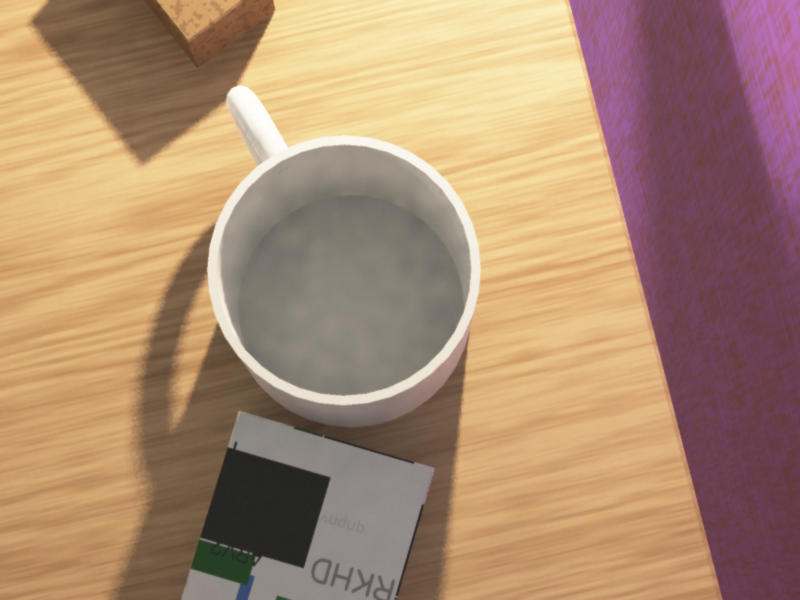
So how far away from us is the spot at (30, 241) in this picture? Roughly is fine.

About 29 inches.

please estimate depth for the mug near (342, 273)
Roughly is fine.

About 29 inches.

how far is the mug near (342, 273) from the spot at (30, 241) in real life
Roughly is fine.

About 5 inches.

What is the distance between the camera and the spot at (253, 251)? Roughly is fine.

About 29 inches.

